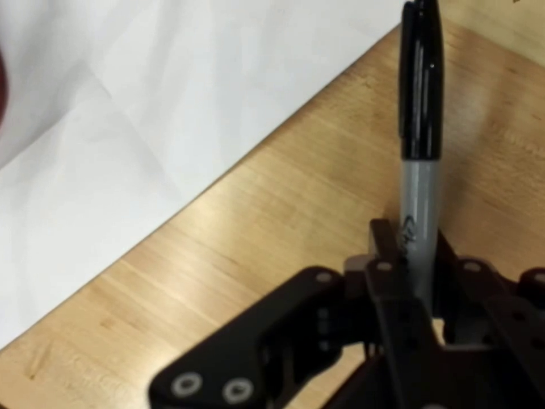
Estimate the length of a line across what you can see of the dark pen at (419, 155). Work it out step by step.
Real size ≈ 1.3 cm
Endpoints: (401, 155), (440, 156)
Size in pixels = √((440 - 401)² + (156 - 155)²) = 39 px
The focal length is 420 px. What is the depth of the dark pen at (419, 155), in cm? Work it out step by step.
Distance from the camera = focal length · real size / size in pixels = 420 · 1.3 / 39 = 14.0 cm
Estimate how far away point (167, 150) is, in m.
0.190
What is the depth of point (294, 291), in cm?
11.3
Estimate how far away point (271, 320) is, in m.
0.101
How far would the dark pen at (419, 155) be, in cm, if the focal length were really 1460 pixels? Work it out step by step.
Distance from the camera = focal length · real size / size in pixels = 1460 · 1.3 / 39 = 48.7 cm
